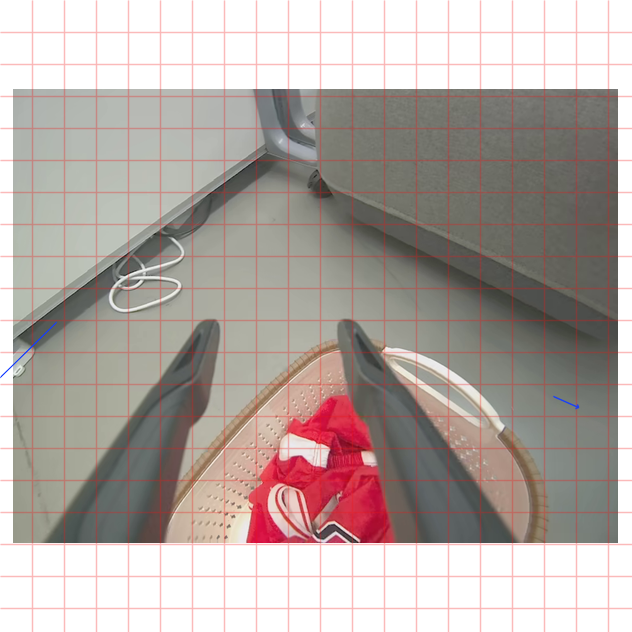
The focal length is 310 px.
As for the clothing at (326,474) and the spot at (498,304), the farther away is the spot at (498,304).
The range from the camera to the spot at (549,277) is 36.4 cm.
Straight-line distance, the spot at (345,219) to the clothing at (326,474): 49.0 cm.
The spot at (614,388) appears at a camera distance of 41.7 cm.
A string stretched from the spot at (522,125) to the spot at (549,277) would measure 17.0 cm.
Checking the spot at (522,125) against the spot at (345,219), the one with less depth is the spot at (522,125).
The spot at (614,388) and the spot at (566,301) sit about 14.7 cm from each other.
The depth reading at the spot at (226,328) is 52.8 cm.
